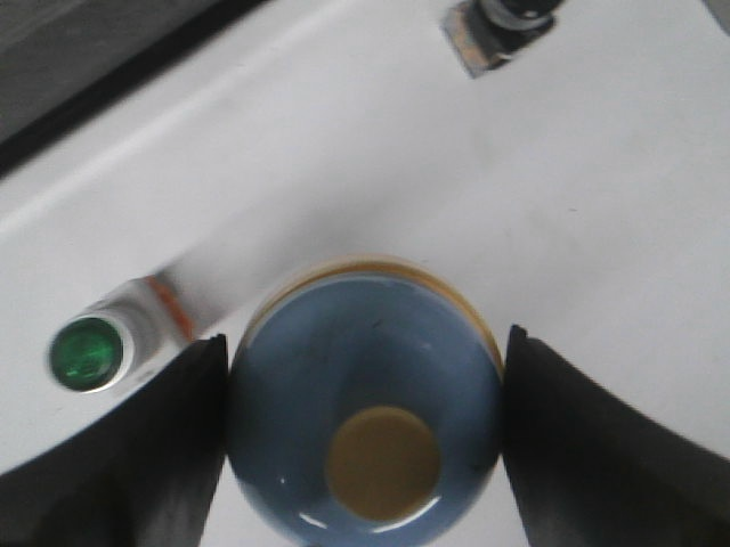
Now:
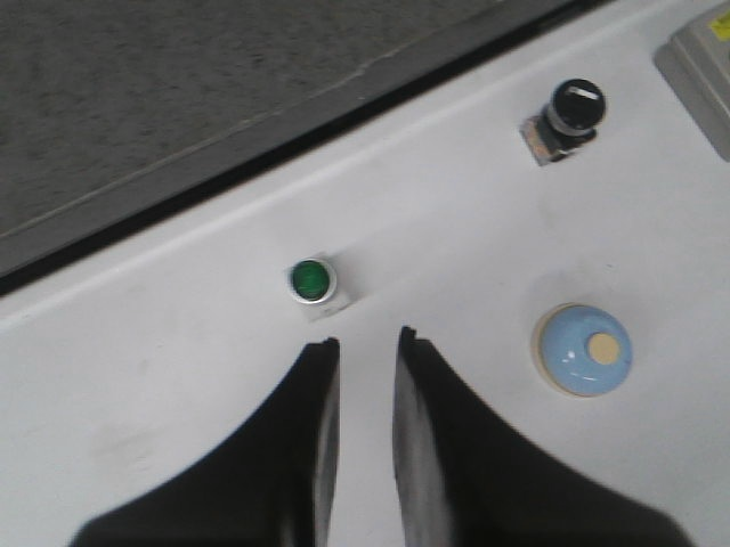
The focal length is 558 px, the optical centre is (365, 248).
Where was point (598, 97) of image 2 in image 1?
out of view
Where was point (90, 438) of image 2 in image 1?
out of view
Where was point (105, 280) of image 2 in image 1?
out of view
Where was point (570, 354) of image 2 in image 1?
hidden
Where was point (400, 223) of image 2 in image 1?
[271, 196]
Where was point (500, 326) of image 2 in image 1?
hidden
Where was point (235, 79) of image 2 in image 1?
out of view
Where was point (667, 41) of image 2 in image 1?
out of view
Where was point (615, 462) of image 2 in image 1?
hidden
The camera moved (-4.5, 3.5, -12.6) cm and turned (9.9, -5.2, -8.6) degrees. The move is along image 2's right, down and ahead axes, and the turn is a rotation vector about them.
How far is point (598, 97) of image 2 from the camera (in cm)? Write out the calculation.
In image 1: out of view, so can't triangulate
Depth ≈ 35.2 cm
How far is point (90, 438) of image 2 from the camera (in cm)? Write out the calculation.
In image 1: out of view, so can't triangulate
Depth ≈ 36.7 cm
